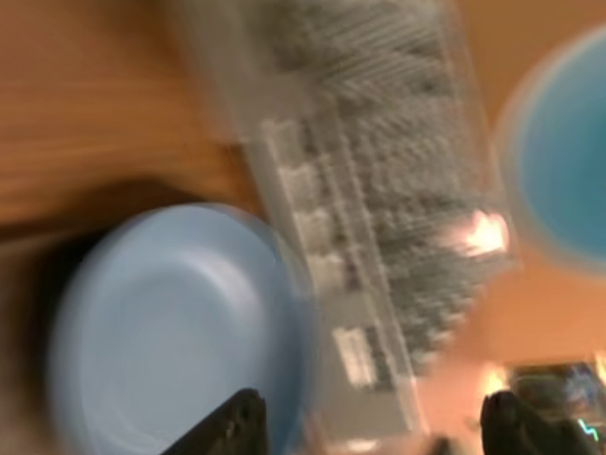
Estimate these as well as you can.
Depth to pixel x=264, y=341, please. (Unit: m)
It's 0.404m away.
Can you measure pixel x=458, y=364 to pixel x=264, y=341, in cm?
approx 49.0cm
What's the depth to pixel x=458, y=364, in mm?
775mm.
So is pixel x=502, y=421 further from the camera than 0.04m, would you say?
yes
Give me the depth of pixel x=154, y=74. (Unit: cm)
About 40.2cm from the camera.
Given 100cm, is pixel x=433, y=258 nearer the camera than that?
yes
